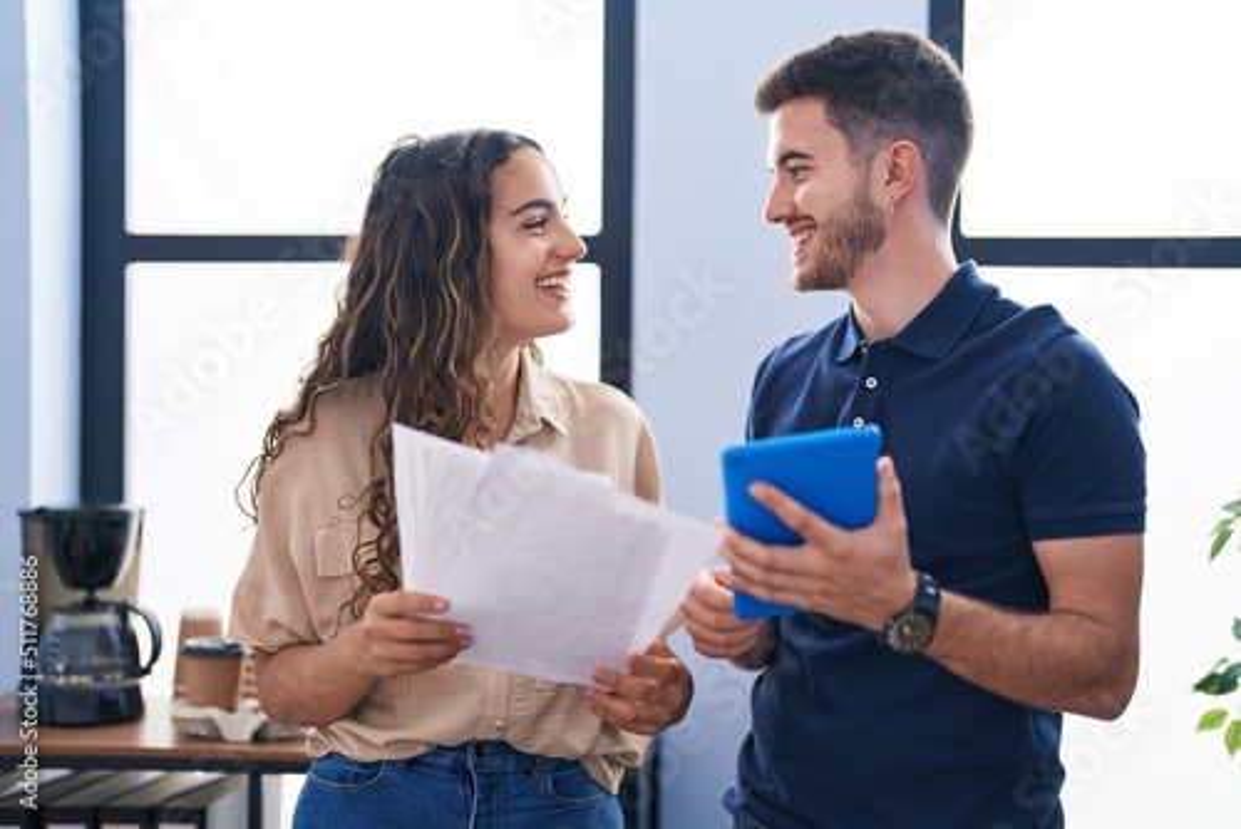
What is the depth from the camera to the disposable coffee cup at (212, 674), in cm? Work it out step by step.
Opposite edges: (212, 636), (212, 707)
True size parallel to the image plane ≈ 12.9 cm
Size in the image = 707 − 636 = 71 px
Focal length ≈ 1190 px
Depth = focal length × true size / size in the image = 1190 × 12.9 / 71 = 216.2 cm
